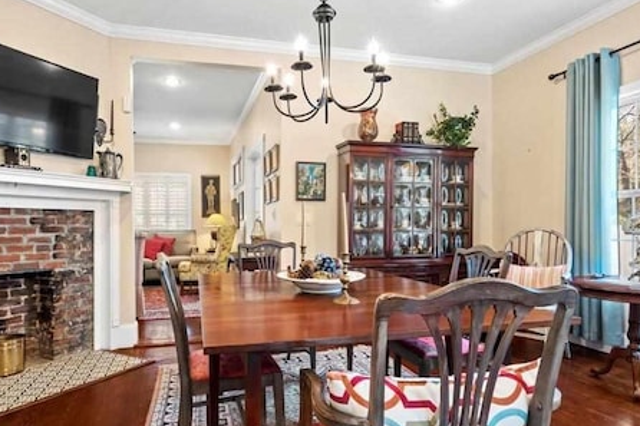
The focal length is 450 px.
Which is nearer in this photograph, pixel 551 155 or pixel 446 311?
pixel 446 311

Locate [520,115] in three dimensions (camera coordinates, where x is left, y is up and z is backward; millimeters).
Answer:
(-1976, 959, -4624)

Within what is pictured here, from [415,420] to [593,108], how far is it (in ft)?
11.5

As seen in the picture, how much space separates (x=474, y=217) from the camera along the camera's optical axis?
4.93 meters

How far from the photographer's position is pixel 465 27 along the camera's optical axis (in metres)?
4.06

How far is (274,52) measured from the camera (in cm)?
434

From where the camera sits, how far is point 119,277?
3849 mm

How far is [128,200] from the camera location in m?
3.96

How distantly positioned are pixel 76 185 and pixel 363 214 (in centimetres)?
249

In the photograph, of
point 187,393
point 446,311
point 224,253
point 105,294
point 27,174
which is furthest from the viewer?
point 224,253

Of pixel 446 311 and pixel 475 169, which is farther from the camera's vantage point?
pixel 475 169

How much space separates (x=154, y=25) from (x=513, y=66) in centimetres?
349

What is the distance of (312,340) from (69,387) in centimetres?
234

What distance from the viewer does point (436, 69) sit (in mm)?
4890

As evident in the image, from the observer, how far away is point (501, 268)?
238 centimetres

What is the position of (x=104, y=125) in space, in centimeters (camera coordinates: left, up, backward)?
(185, 74, -380)

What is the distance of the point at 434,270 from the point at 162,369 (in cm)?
268

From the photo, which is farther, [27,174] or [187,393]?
[27,174]

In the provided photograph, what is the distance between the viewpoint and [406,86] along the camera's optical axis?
4778mm

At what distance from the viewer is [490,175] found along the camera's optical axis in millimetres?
5002

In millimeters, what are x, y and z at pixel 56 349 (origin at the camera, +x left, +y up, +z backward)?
(2078, -1076, -3411)

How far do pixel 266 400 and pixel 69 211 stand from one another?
224 cm

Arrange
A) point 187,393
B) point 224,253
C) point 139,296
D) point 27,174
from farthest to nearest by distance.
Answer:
point 224,253, point 139,296, point 27,174, point 187,393
